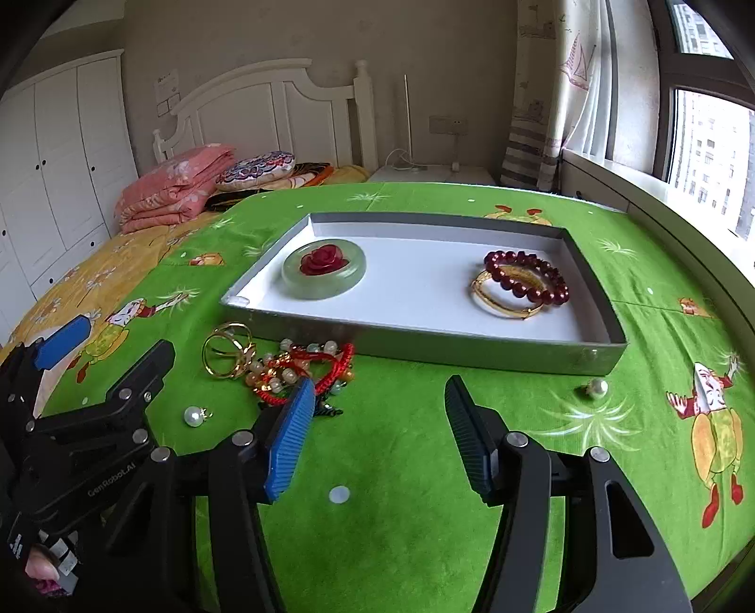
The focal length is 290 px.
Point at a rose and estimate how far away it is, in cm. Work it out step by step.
Pixel: (326, 258)
Endpoints: (301, 271), (342, 251)
Size in the image = sqrt((342 - 301)**2 + (271 - 251)**2) = 46 px
Physical size ~ 4.0 cm
Depth = focal length * physical size / size in the image = 290 * 4.0 / 46 = 25.2 cm
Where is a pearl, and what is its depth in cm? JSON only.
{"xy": [596, 388], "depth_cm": 14.3}
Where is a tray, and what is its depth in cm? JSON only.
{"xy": [413, 307], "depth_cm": 22.7}
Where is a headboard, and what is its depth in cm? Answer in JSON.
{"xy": [260, 107], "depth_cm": 117.3}
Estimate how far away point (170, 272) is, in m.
0.33
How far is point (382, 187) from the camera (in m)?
0.48
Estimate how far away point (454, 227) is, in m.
0.29
